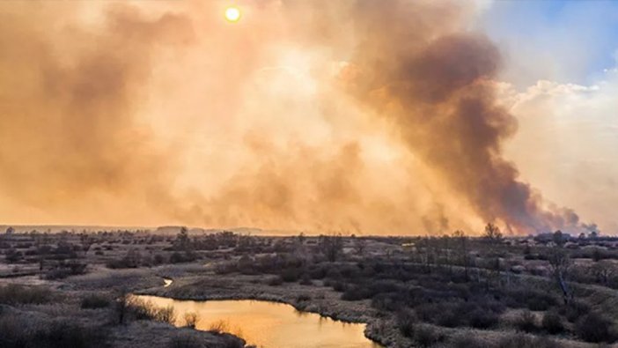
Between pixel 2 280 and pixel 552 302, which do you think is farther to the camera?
pixel 2 280

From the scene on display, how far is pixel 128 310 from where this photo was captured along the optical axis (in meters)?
39.6

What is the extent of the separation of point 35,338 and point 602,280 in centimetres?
5299

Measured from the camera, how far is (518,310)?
155 feet

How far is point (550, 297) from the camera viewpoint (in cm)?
5078

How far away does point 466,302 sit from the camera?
48.4m

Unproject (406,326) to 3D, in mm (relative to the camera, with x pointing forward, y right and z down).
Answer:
(40062, 6978, 10924)

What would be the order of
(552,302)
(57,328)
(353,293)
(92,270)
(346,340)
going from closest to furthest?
(57,328)
(346,340)
(552,302)
(353,293)
(92,270)

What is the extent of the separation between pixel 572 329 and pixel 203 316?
29843 millimetres

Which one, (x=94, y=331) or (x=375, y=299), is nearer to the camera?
(x=94, y=331)

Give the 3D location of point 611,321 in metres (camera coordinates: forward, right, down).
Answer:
(40.47, 21.91, 10.65)

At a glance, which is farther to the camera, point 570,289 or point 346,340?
point 570,289

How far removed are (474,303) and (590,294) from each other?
38.6 feet

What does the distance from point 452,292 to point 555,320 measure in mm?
16341

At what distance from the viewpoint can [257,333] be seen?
42.3 meters

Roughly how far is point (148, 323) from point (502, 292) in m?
34.1

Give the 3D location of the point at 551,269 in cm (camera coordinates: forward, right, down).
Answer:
(6838, 2969, 1164)

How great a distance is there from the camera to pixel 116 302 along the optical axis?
135ft

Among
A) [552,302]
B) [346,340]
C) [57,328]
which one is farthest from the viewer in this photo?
[552,302]

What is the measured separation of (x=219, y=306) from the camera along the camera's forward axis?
5747 cm

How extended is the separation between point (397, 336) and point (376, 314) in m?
9.61

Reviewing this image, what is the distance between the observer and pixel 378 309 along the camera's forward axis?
50.7m

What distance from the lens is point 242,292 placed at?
213ft
